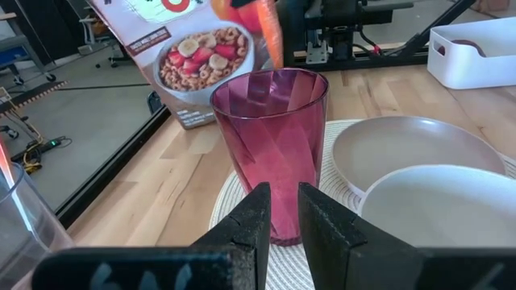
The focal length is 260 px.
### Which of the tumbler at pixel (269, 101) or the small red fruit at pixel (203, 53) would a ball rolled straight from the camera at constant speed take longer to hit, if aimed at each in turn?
the small red fruit

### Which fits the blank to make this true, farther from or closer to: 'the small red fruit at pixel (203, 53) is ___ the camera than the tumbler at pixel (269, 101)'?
farther from

